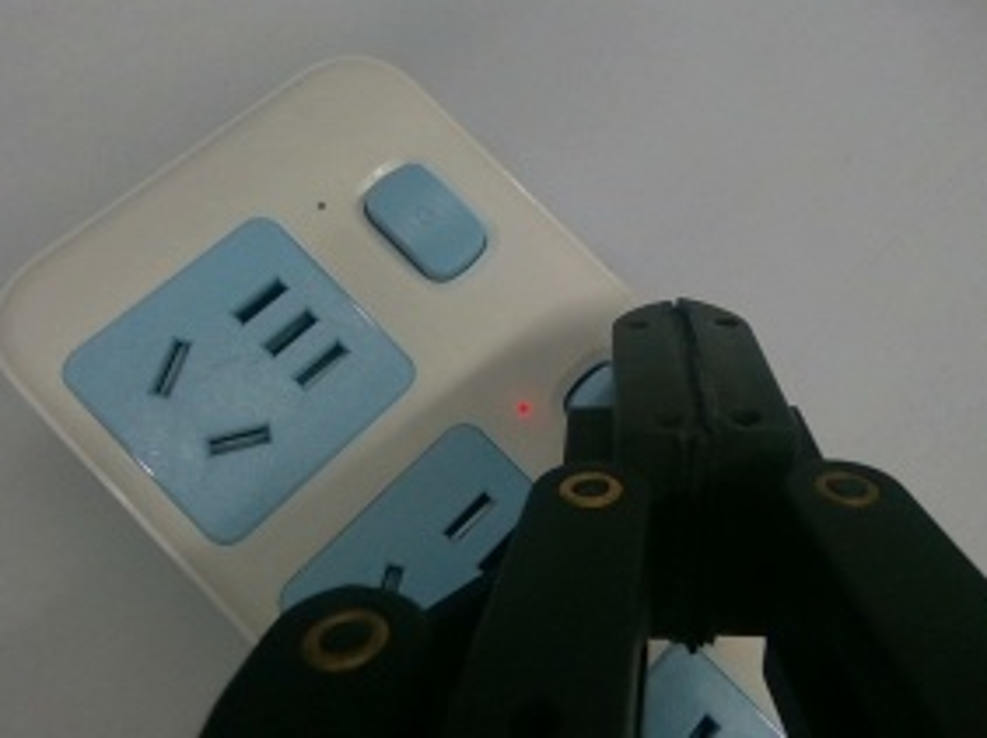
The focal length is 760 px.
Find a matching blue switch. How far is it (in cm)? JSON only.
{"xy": [425, 218], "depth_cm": 11.3}
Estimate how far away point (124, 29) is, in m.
0.14
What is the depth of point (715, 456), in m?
0.08
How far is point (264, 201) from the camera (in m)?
0.11
